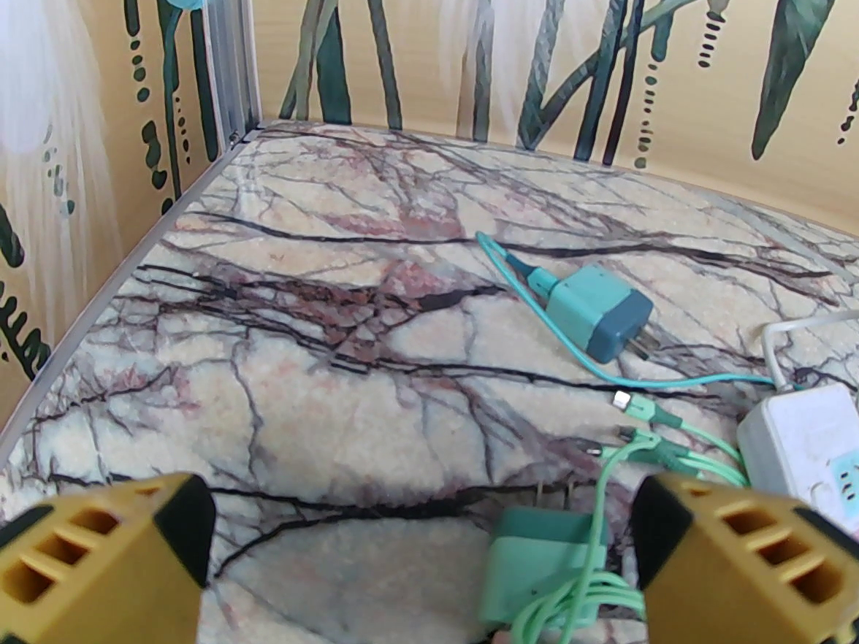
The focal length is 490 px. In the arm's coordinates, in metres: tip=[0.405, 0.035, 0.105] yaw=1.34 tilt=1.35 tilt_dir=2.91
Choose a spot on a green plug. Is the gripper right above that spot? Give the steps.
Green plug: at (540, 564)
Spot straight below the gripper: (400, 589)
Error right in the picture ~ 0.047 m
Error up in the picture ~ 0.000 m
Picture right, in the arm's axes = (cos(yaw), sin(yaw)) = (cos(1.34), sin(1.34)) = (0.229, 0.973)
Picture up, in the arm's axes = (-sin(yaw), cos(yaw)) = (-0.973, 0.229)
Move = error right * picture right + error up * picture up = 0.047 * (0.229, 0.973) + 0.000 * (-0.973, 0.229) = (0.011, 0.046) m
Target = tip + move = (0.405, 0.035) + (0.011, 0.046) = (0.416, 0.081) m
Length of the move = sqrt(0.011**2 + 0.046**2) = 0.047 m
Lined up (within 0.02 m)? 0.047 >= 0.02, so no
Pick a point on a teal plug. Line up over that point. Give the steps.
Teal plug: at (599, 312)
Spot straight below the gripper: (400, 589)
Error right in the picture ~ 0.096 m
Error up in the picture ~ 0.115 m
Picture right, in the arm's axes = (cos(yaw), sin(yaw)) = (cos(1.34), sin(1.34)) = (0.229, 0.973)
Picture up, in the arm's axes = (-sin(yaw), cos(yaw)) = (-0.973, 0.229)
Move = error right * picture right + error up * picture up = 0.096 * (0.229, 0.973) + 0.115 * (-0.973, 0.229) = (-0.090, 0.120) m
Target = tip + move = (0.405, 0.035) + (-0.090, 0.120) = (0.315, 0.155) m
Length of the move = sqrt((-0.090)**2 + 0.120**2) = 0.150 m
Lined up to begin with (within 0.02 m)? 0.150 >= 0.02, so no
